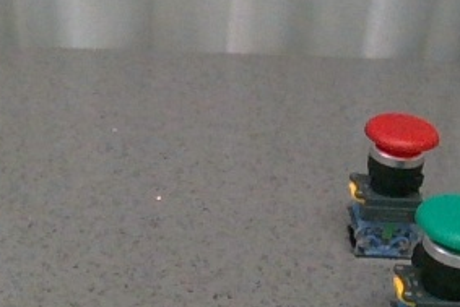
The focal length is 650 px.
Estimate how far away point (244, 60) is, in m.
0.66
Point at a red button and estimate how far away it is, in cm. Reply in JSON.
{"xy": [399, 134], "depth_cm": 33.6}
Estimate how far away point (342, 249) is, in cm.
37.5
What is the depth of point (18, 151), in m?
0.47
